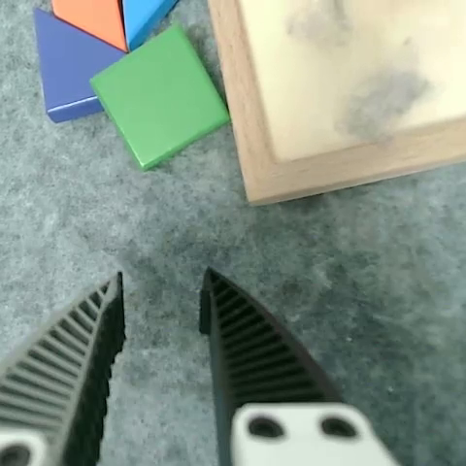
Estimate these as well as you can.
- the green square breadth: 3.4cm.
